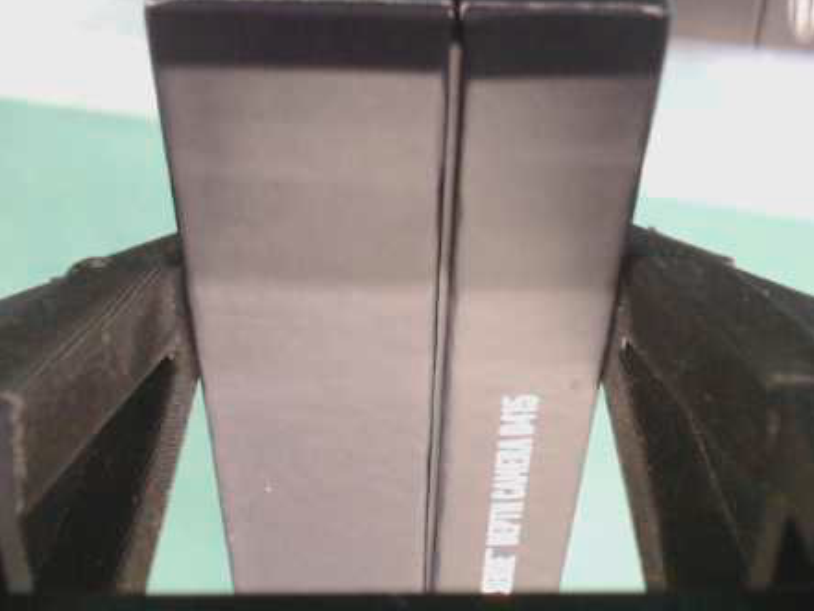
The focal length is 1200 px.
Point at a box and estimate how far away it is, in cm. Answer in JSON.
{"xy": [412, 281], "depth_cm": 12.7}
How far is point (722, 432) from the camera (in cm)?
9.9
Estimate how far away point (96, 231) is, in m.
0.466
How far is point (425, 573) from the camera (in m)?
0.163
